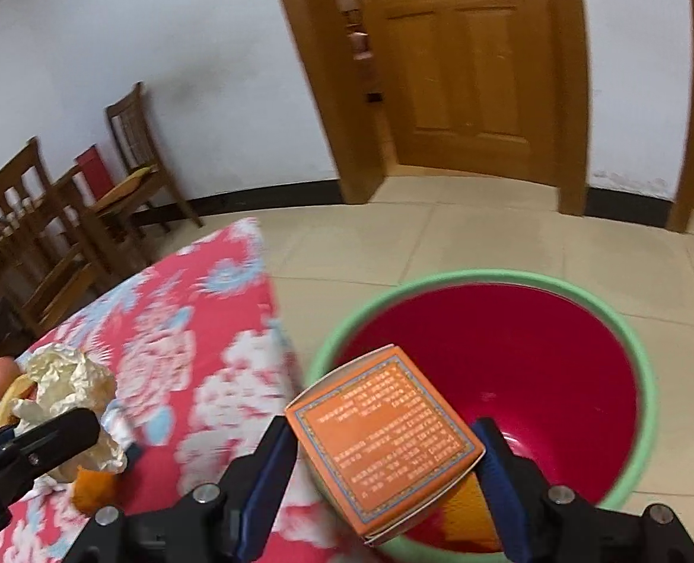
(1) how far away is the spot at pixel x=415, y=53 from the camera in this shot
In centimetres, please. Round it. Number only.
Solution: 130
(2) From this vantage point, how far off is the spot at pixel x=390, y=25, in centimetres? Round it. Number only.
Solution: 127
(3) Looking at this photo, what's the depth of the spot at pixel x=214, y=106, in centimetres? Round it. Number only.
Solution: 150
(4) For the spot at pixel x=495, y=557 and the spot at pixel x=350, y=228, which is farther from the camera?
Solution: spot at pixel x=350, y=228
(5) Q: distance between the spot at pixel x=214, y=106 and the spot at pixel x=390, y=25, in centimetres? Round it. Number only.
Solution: 85
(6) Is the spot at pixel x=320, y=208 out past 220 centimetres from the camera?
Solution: No
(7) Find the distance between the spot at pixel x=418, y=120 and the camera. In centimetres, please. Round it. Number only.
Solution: 153
